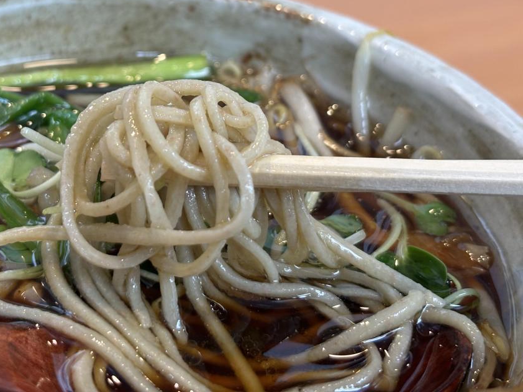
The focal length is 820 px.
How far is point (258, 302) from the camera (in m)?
0.16
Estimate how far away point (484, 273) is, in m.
0.16
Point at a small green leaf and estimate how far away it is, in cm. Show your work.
Location: (420, 268)
Endpoints: (386, 251), (449, 286)
Span in the image = √((449 - 386)² + (286 - 251)²) = 72 px
Physical span ≈ 1.4 cm
Distance = focal length × physical span / span in the image = 820 × 1.4 / 72 = 15.9 cm
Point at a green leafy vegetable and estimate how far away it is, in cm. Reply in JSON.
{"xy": [110, 72], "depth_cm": 20.1}
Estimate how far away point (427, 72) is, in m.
0.18
